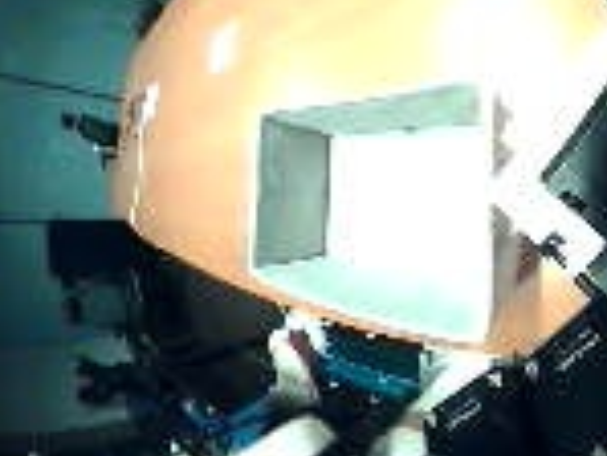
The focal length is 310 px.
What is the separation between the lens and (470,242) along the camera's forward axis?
0.371 metres

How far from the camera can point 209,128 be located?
95.0cm

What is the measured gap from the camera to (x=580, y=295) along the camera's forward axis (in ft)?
0.880

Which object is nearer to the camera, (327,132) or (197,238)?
(327,132)

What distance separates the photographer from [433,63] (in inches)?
15.22

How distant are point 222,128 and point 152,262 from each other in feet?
12.654

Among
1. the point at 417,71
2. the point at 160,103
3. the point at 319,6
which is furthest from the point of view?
the point at 160,103

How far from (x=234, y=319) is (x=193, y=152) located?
2052mm

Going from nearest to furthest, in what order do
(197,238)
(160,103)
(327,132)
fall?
1. (327,132)
2. (197,238)
3. (160,103)

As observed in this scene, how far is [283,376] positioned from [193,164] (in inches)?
39.89

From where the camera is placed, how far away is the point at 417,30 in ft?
1.318

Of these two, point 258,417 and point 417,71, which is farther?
point 258,417

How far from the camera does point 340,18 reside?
0.530m

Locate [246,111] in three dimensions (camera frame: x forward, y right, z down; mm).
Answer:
(786, -160, -292)

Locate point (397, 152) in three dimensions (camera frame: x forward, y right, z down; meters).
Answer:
(0.444, 0.140, -0.114)

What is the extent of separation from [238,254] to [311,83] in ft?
1.530

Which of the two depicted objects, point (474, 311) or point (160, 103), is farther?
point (160, 103)

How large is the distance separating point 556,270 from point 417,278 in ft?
0.615

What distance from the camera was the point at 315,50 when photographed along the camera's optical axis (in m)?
0.584

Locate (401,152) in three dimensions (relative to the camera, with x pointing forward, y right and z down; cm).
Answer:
(43.8, 14.4, -11.3)

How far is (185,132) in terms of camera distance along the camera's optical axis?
1117 mm

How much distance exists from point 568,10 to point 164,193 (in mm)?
1402

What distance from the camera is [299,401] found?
1386 mm
